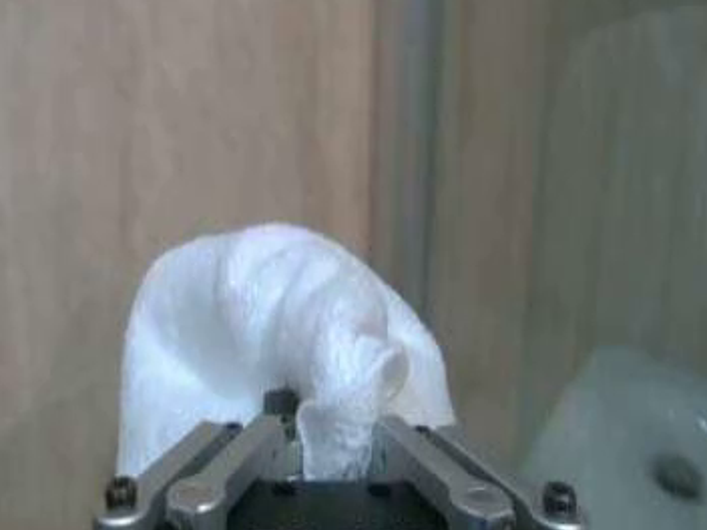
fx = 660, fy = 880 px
Query: Relative to the camera, is pixel column 183, row 23 nearer than pixel column 450, row 504? Answer yes or no.
Result: no
Query: How far is pixel column 567, row 446 from where the picture was taken, in m? Leave out the unit.
Result: 0.534
Query: Compute the depth of pixel column 593, row 458 in camera coordinates. (in m) Leave out the unit.
Result: 0.528
Query: depth from camera for pixel column 378, row 496
(in m) Leave out the unit.
Result: 0.159
Query: Is pixel column 689, row 408 nearer the camera than pixel column 153, row 73, or is it the reverse?
Result: pixel column 153, row 73
Query: Give the 3D distance separating pixel column 689, row 408 and pixel column 450, row 504. (in m) Leave out the unit.
Result: 0.405
Query: Measure the straight-line distance from pixel column 593, row 458 to pixel column 183, row 23. (in m) Leave out the unit.
Result: 0.387
